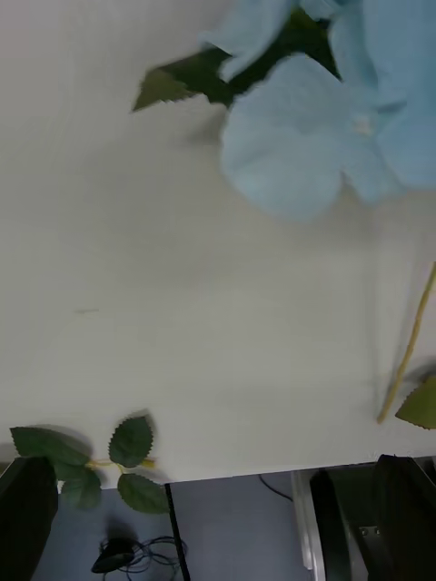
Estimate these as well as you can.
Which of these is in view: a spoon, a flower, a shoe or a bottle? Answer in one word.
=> Flower
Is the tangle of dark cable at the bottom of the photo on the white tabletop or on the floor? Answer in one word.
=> Floor
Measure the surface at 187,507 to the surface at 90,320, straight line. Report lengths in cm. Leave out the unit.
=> 154.3
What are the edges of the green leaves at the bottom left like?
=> The leaves have jagged, toothed edges.
